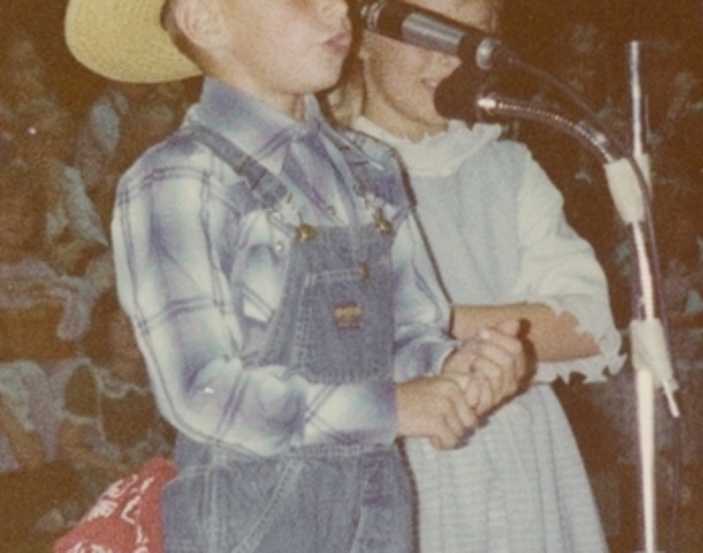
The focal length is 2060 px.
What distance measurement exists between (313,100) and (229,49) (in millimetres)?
101

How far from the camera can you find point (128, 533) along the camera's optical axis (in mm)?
2139

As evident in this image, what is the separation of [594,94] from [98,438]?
219 centimetres

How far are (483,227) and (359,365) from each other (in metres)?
0.67

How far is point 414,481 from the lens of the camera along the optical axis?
2347mm

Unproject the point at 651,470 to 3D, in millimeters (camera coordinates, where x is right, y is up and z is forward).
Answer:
(288, -187, 1978)

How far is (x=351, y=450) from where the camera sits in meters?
1.96

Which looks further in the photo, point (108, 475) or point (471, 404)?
point (108, 475)

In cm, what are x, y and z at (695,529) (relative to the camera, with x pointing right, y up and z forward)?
(92, -68, 552)

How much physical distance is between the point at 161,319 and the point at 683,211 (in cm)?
456

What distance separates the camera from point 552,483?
251 centimetres

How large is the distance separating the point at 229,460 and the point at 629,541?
347 cm

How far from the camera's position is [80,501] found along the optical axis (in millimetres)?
5361

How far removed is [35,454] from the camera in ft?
17.7

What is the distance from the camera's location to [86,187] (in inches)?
222

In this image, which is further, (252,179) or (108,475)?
(108,475)

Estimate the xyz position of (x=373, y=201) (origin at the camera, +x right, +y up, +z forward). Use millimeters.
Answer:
(23, 76, 2071)

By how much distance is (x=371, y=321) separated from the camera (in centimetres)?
201

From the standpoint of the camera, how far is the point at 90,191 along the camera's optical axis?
18.5 feet

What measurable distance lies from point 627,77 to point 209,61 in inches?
16.5

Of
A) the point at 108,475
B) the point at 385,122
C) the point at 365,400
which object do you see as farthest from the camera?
the point at 108,475

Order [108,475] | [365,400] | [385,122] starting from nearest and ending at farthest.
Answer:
[365,400]
[385,122]
[108,475]
